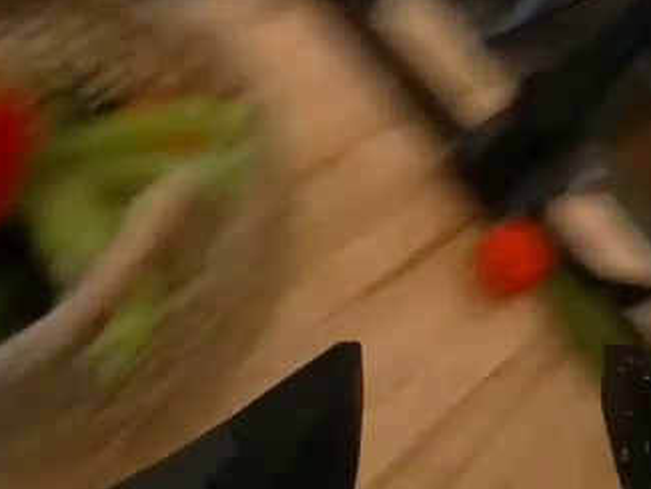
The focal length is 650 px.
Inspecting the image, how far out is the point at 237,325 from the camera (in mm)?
391

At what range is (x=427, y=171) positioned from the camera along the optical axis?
2.423 ft

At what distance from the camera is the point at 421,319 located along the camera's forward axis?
0.63 metres

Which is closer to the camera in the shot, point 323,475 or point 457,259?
point 323,475

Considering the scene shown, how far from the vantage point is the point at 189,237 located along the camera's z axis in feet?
1.15

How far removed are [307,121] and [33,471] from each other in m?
0.41

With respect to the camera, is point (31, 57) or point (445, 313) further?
point (445, 313)

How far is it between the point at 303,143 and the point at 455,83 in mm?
265

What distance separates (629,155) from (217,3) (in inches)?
79.22

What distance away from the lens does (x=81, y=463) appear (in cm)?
45.9

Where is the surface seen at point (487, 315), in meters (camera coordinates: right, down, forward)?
(0.171, 0.075, 0.664)

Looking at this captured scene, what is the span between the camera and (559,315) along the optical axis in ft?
2.28

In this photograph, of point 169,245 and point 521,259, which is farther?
point 521,259

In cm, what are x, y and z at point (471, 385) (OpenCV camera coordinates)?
(14.2, 13.7, 61.1)

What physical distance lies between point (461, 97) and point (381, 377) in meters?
0.42

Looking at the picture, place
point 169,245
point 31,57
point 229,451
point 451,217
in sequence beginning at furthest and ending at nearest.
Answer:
point 451,217
point 31,57
point 169,245
point 229,451

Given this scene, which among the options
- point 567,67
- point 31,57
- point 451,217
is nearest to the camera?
point 31,57

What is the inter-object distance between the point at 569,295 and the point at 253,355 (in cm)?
36.9

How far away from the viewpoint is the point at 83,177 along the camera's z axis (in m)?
0.39

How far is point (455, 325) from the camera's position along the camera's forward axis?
64.0 cm

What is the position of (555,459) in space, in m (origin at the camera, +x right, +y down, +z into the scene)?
(0.224, 0.211, 0.602)

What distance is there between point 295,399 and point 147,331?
10.68 inches

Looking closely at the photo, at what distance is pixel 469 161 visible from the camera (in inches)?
29.02
